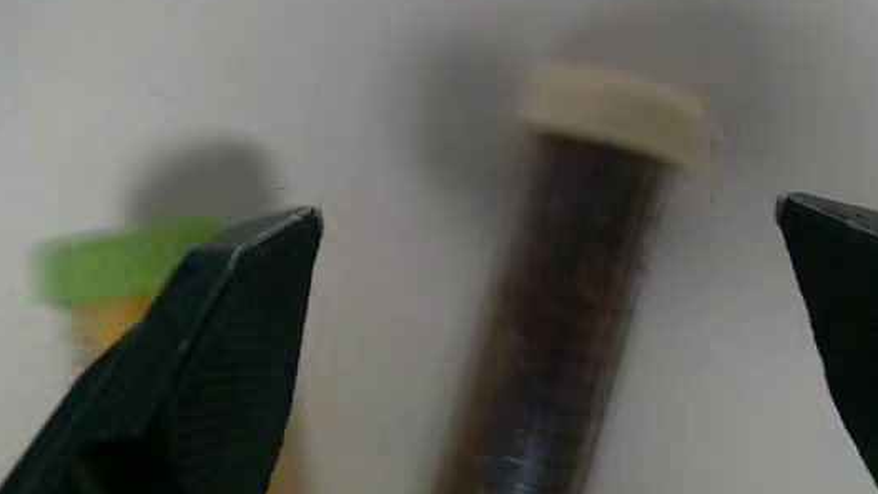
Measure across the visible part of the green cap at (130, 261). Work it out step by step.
Actual size ≈ 1.3 cm
Opposite edges: (126, 232), (137, 297)
Size in the image = √((137 − 126)² + (297 − 232)²) = 66 px
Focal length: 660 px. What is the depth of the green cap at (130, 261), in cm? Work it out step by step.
Depth = focal length × actual size ÷ size in the image = 660 × 1.3 ÷ 66 = 13.0 cm
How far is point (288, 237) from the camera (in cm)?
8.7
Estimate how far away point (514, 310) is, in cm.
12.1
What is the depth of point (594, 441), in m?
0.124
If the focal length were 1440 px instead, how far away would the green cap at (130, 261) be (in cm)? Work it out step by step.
Depth = focal length × actual size ÷ size in the image = 1440 × 1.3 ÷ 66 = 28.4 cm
